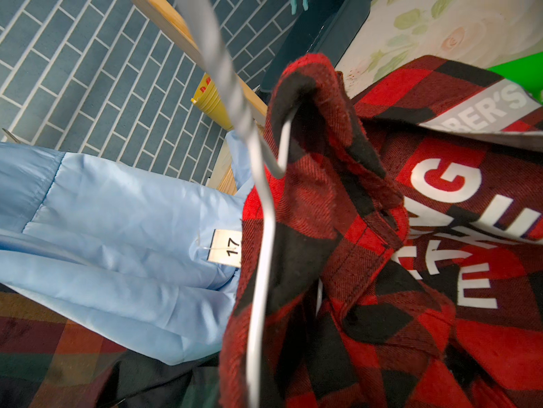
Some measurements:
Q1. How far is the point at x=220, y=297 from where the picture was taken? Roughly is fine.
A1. 9 inches.

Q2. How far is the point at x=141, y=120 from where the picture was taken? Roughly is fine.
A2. 25 inches.

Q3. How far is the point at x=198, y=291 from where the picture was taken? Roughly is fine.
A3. 8 inches.

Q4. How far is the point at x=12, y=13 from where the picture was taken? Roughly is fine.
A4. 18 inches.

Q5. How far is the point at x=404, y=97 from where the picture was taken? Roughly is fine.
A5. 7 inches.

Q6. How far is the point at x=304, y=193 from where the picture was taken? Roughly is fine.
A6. 3 inches.

